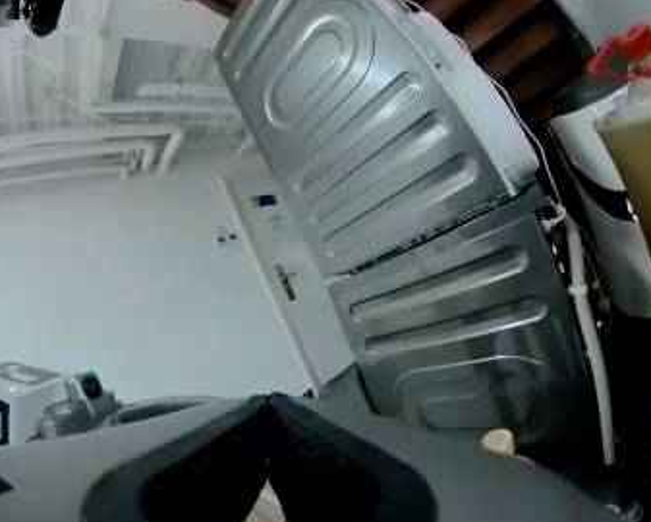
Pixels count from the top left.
[request] Which is more close to camera, pixel (462, 51) or pixel (194, 265)?
[reply] Pixel (462, 51) is nearer the lens.
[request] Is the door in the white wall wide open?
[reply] No, it's closed.
[request] So how far away from us is the spot at pixel (501, 441) in this picture, in centimeters?
[reply] It's about 24.5 cm away.
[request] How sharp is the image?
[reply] Somewhat soft and grainy
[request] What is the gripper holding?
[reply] Nothing
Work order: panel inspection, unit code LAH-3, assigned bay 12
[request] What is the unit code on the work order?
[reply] The unit code is LAH-3.
